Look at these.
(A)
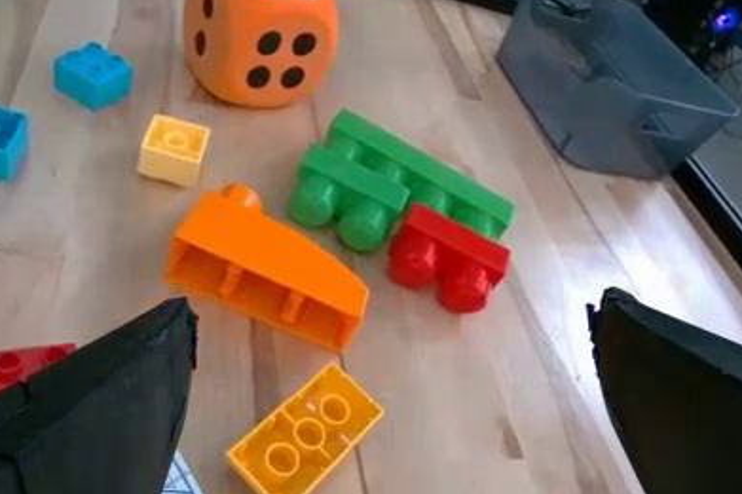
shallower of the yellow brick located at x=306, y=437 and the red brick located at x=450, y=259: The yellow brick.
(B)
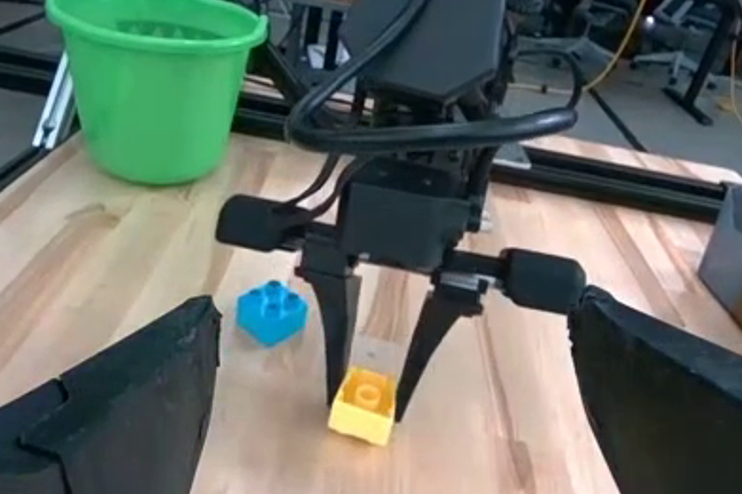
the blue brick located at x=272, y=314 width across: 1.7 inches.
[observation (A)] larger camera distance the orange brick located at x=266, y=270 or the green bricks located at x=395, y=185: The green bricks.
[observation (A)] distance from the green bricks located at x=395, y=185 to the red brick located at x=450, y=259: 2.1 inches.
